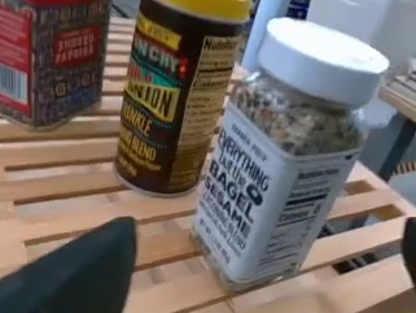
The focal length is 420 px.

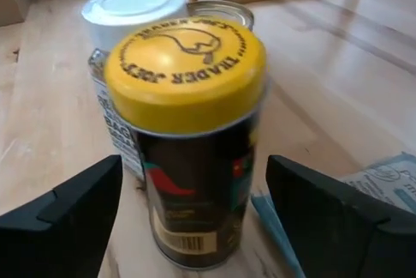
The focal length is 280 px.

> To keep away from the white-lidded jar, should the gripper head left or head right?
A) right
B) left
A
